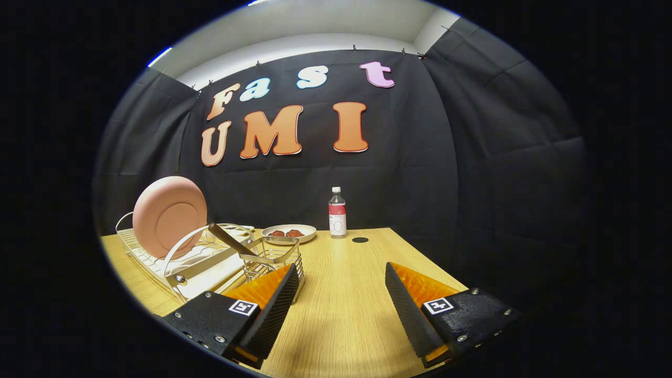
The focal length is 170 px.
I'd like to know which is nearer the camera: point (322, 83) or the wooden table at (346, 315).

the wooden table at (346, 315)

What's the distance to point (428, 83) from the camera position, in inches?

approx. 27.6 in

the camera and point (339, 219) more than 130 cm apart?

no

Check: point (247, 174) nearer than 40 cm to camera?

no

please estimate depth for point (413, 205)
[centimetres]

approx. 75.9 cm

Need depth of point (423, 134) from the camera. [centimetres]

approx. 73.1 cm

